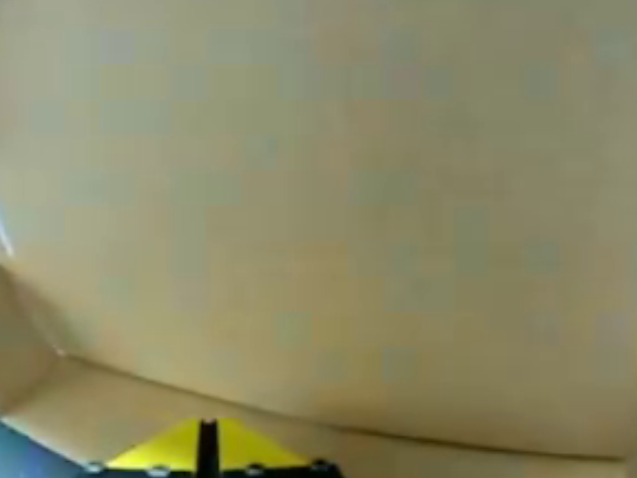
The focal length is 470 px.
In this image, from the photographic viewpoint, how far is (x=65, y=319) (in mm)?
146

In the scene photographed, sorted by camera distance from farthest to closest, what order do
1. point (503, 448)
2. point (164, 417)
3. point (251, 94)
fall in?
point (164, 417) → point (503, 448) → point (251, 94)

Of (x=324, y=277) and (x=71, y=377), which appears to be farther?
(x=71, y=377)

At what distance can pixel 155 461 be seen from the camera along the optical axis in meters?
0.084

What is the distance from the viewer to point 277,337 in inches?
4.54

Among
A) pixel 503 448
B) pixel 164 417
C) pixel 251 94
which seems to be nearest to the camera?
pixel 251 94

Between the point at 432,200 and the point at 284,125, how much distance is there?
0.103ft

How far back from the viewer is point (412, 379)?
10.8 cm

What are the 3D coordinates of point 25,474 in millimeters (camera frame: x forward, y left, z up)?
(104, 82, -72)

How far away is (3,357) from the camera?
0.136 metres

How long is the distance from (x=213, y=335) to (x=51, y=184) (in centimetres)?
6.4

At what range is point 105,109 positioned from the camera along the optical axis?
99 millimetres

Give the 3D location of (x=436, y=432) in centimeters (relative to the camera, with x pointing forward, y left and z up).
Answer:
(11.4, -3.4, -5.0)

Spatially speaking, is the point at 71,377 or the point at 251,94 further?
the point at 71,377

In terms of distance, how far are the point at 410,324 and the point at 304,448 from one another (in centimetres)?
4.8

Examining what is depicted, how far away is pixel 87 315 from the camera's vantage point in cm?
13.9

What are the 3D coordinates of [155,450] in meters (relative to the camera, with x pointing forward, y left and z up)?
(0.088, 0.033, -0.046)

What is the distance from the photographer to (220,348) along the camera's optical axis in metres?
0.125

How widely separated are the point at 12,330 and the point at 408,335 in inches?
5.48

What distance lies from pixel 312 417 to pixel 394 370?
33 mm

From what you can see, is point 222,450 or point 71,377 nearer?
point 222,450

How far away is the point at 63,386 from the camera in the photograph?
14.3cm

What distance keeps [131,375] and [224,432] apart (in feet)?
0.215
